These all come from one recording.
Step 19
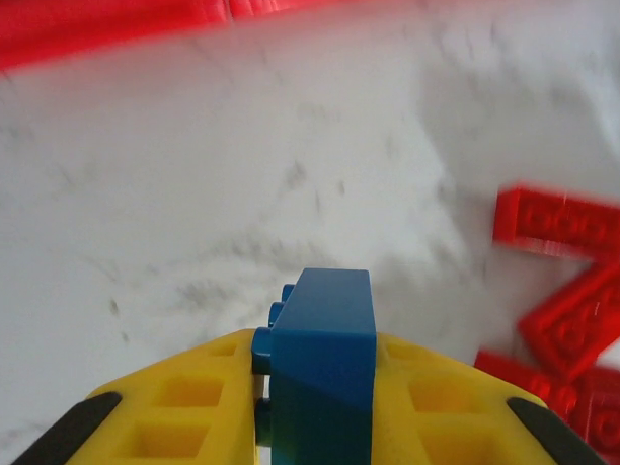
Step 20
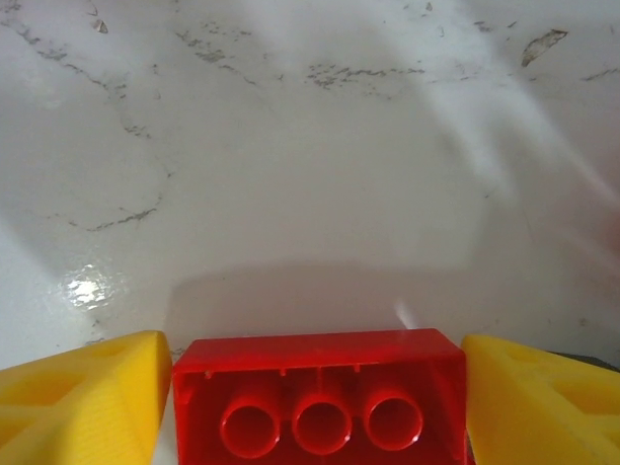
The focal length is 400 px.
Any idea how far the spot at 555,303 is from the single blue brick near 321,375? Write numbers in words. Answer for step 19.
nineteen centimetres
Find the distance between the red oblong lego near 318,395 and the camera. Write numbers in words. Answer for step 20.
nine centimetres
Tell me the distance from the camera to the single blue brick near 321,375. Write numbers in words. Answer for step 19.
seven centimetres
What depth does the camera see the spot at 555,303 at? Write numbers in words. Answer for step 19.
twenty-one centimetres
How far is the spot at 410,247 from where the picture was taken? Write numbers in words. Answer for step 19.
twenty-two centimetres
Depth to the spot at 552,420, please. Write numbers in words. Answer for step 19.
six centimetres
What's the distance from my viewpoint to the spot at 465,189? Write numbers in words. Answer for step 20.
eleven centimetres
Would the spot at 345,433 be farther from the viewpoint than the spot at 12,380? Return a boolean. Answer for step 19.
false
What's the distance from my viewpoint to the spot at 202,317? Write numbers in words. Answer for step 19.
twenty-one centimetres
